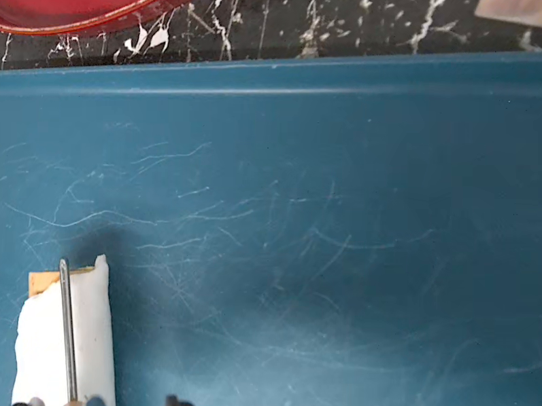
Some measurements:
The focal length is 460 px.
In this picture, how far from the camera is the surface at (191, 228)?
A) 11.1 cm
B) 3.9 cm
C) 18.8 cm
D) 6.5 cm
C
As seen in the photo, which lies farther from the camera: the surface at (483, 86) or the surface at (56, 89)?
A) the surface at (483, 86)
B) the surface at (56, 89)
B
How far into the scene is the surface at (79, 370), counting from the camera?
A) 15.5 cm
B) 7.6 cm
A
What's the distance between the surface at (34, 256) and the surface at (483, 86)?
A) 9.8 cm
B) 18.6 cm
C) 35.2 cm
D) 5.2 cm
B
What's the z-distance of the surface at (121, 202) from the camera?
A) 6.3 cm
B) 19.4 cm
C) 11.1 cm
B
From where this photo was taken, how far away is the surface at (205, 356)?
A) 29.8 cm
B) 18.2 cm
B
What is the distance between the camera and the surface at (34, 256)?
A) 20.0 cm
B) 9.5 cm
A
